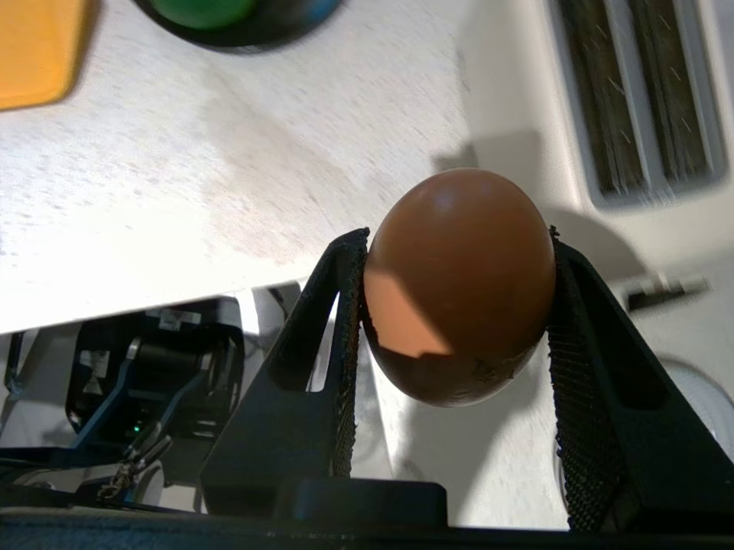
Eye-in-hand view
**Question:** From where this photo was taken, how far away is pixel column 467, row 79? Use mm.
**Answer:** Looks like 429 mm.

**Question:** From where this photo was taken, how far away is pixel column 79, row 155? Use mm.
**Answer:** Looks like 424 mm.

**Question:** From where this photo was taken, how far away is pixel column 235, row 162? Use mm.
**Answer:** Looks like 427 mm.

**Question:** From where this photo was taken, how far away is pixel column 27, row 286? Use mm.
**Answer:** Looks like 426 mm.

